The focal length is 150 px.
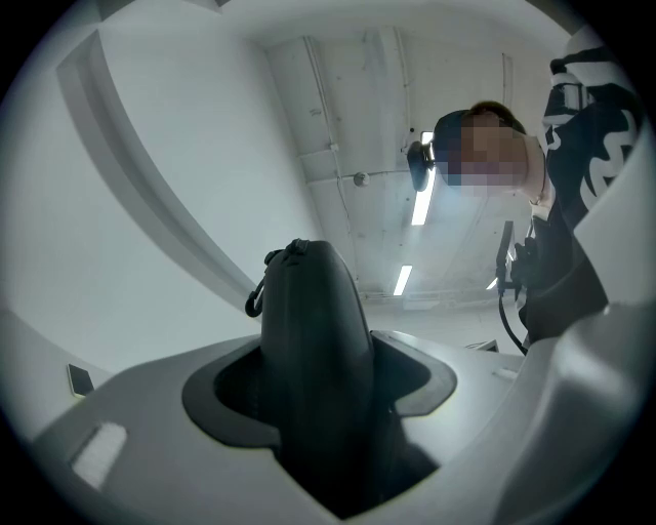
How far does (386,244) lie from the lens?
317.6 centimetres

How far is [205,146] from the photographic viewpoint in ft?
1.791

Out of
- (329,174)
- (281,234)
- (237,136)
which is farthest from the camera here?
(329,174)

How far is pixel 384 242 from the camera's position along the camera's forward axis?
123.19 inches

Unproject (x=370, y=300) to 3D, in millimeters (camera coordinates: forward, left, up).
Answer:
(4841, -1465, -1309)

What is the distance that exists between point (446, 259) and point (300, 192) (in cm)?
367.0

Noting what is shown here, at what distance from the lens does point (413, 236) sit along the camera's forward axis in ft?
9.548

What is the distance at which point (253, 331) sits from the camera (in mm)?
1093

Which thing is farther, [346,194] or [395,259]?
[395,259]

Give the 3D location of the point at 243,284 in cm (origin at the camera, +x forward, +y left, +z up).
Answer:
(98.3, 56.1, -16.3)

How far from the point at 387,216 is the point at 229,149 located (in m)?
2.581

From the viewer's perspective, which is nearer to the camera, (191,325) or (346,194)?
(191,325)

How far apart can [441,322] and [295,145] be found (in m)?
5.717

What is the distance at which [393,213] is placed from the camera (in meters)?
2.582

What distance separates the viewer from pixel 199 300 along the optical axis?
686mm

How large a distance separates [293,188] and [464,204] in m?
2.893

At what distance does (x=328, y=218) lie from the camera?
8.616 ft
